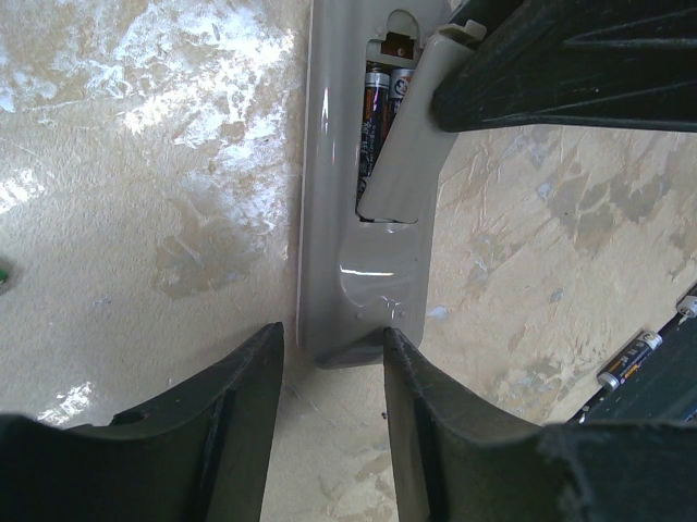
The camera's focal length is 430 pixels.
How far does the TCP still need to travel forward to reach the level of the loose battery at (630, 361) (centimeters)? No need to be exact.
About 3 cm along the axis.
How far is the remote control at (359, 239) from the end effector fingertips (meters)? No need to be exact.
Around 0.03 m to the remote control at (359, 239).
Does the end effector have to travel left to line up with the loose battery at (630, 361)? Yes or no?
no
